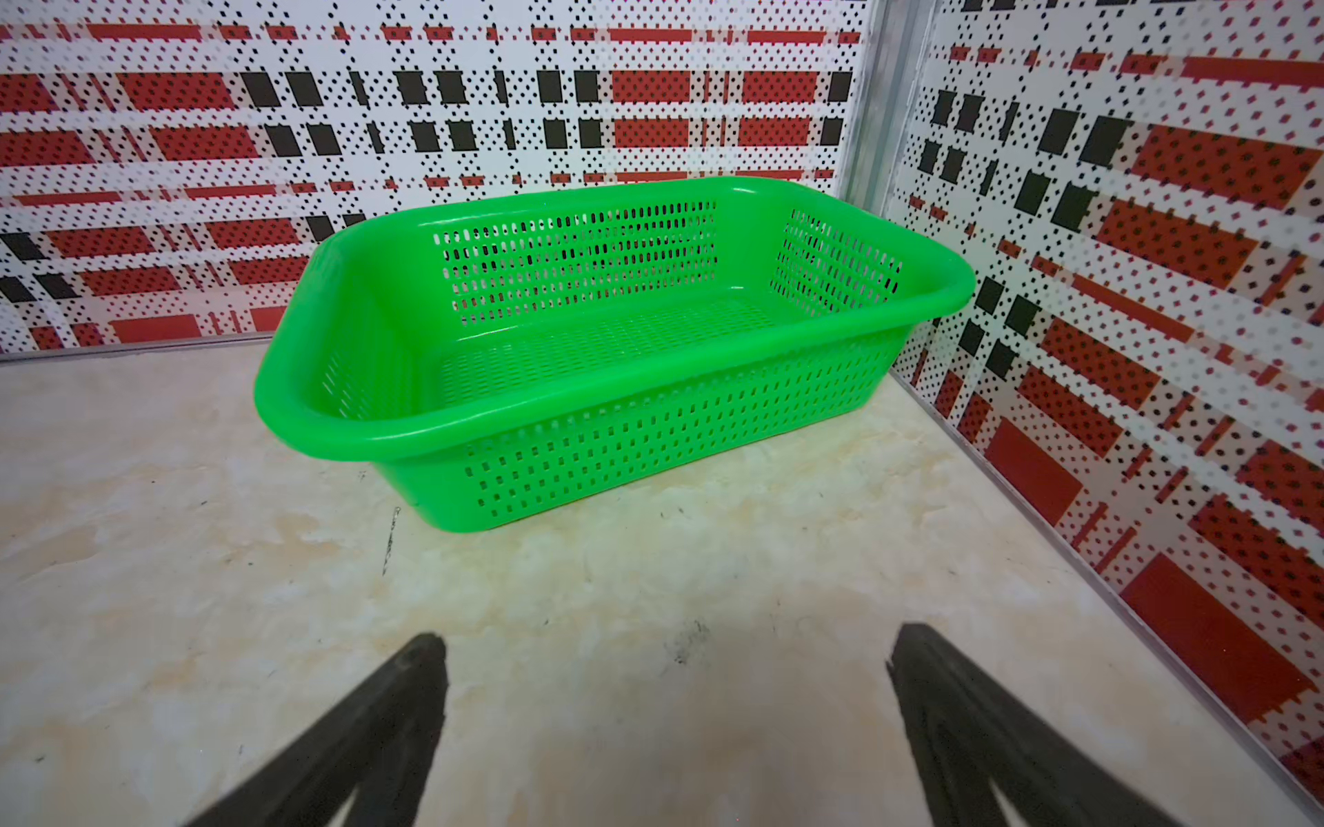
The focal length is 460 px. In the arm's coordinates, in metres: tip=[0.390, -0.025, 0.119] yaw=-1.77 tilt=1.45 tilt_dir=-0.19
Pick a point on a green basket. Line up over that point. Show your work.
Green basket: at (358, 427)
Spot straight below the gripper: below the image
Gap right in the image: about -0.117 m
Gap up in the image: about 0.088 m
Image right, in the arm's axes = (cos(yaw), sin(yaw)) = (cos(-1.77), sin(-1.77)) = (-0.198, -0.980)
Image up, in the arm's axes = (-sin(yaw), cos(yaw)) = (0.980, -0.198)
Move = gap right * image right + gap up * image up = -0.117 * (-0.198, -0.980) + 0.088 * (0.980, -0.198) = (0.109, 0.097) m
Target = tip + move = (0.390, -0.025) + (0.109, 0.097) = (0.499, 0.072) m
Distance to move = sqrt(0.109^2 + 0.097^2) = 0.146 m
Lined up before the move (within 0.02 m)? 0.146 >= 0.02, so no
